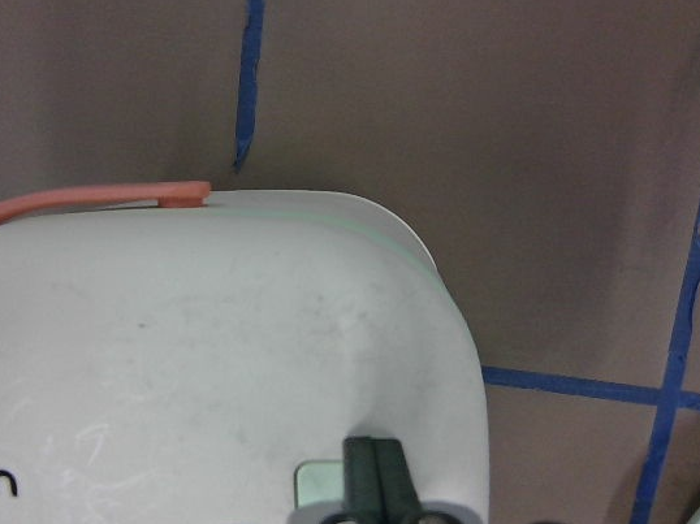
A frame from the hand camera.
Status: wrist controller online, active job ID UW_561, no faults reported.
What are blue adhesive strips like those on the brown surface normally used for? Masking or marking areas
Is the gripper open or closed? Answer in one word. Closed
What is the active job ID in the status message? The active job ID is UW_561.
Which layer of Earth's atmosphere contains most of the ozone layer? Most of the ozone layer is found in the stratosphere.
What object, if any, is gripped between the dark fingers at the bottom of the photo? Nothing
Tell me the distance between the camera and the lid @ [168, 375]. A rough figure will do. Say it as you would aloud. Fifteen centimetres
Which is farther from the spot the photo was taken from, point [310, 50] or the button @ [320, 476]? Point [310, 50]
